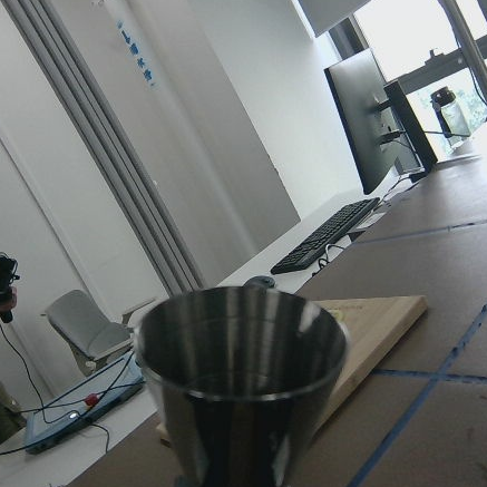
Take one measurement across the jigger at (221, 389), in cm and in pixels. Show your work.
Real span ≈ 5.9 cm
Opposite edges: (149, 389), (331, 389)
Span in pixels = 331 - 149 = 182 px
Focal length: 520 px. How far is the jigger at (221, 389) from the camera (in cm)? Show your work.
Distance from the camera = focal length * real span / span in pixels = 520 * 5.9 / 182 = 16.9 cm
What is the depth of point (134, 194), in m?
0.811
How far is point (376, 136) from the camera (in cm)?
136.7
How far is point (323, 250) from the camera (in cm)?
146.2
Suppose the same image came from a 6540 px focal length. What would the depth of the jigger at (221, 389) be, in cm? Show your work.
Distance from the camera = focal length * real span / span in pixels = 6540 * 5.9 / 182 = 212.0 cm
